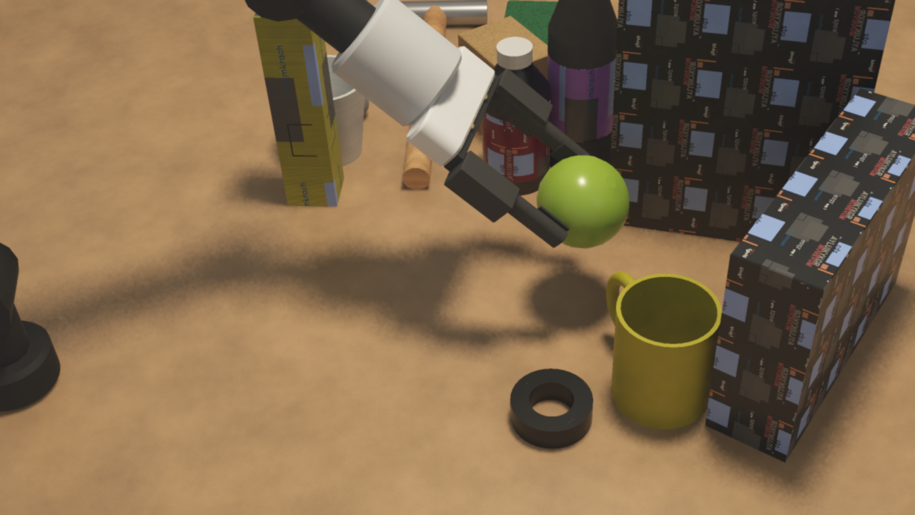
**In this image, is the roll of tape narrower than 3cm? Return a boolean.**
False

**In this image, is the mug @ x=660, y=369 narrower than 5cm? Return a boolean.**
False

**What's the real length of the mug @ x=660, y=369, longest dimension? A rough figure will do.**
11cm.

**Next, the distance between the roll of tape @ x=551, y=426 and the mug @ x=660, y=369. A rough figure will do.**
9cm.

